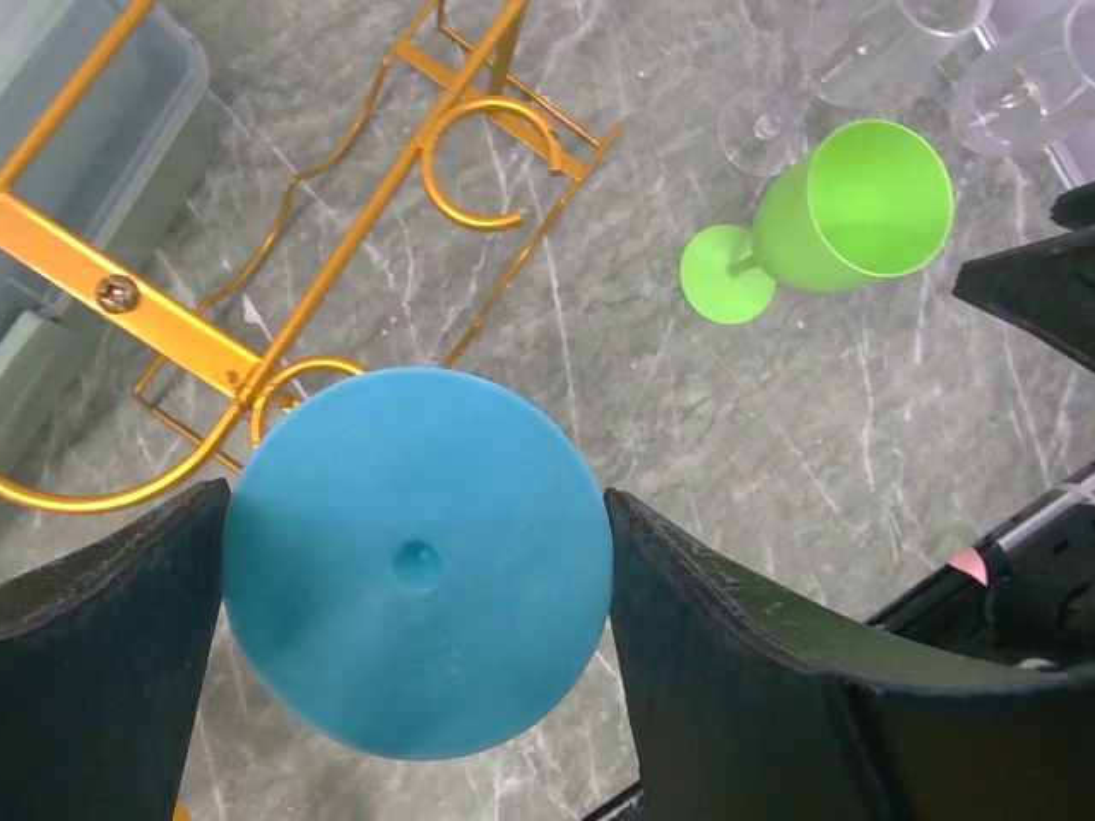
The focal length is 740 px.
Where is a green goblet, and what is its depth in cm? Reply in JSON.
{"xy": [858, 209], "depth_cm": 43.9}
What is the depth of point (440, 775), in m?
0.50
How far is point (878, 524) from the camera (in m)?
0.55
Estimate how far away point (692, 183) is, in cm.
54.7
